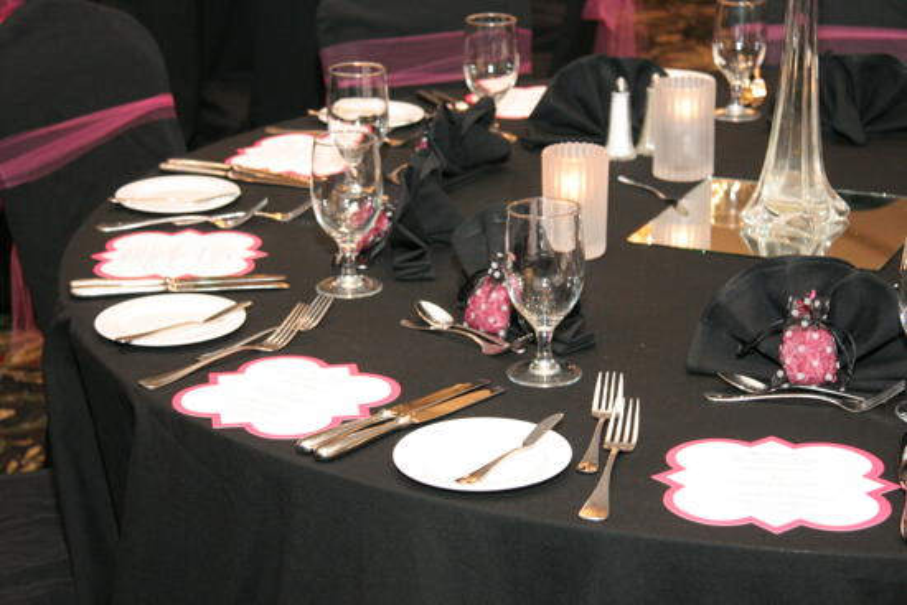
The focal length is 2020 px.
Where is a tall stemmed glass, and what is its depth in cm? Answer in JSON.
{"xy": [543, 281], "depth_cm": 190.6}
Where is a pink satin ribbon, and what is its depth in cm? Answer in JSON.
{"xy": [419, 56], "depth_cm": 339.9}
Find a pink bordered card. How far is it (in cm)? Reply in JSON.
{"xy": [286, 396], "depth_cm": 195.2}
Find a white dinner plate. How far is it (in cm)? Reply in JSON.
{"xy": [475, 450], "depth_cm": 183.2}
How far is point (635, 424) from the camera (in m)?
1.856
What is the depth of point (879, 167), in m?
2.638
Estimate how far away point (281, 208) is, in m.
2.508
